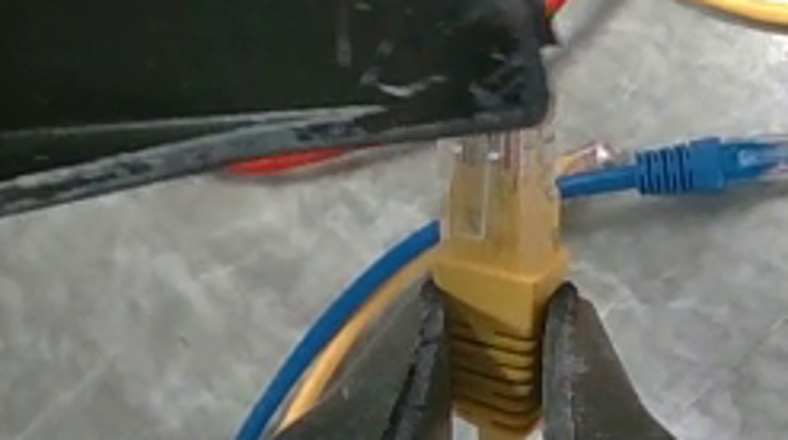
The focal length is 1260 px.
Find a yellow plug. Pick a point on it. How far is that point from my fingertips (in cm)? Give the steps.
Where the fingertips would meet: at (498, 324), depth ≈ 14.9 cm
Yellow plug: at (502, 263), depth ≈ 13.7 cm
Ahead = object depth - fingertip depth = 13.7 - 14.9 = -1.2 cm
Right of the fingertips ≈ 0.1 cm
Down from the fingertips ≈ -0.8 cm
Straight-line distance = sqrt(ahead^2 + right^2 + down^2) = sqrt((-1.2)^2 + 0.1^2 + (-0.8)^2) = 1.4 cm
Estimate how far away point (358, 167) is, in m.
0.382
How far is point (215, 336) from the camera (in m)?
0.387
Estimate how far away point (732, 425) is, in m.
0.308
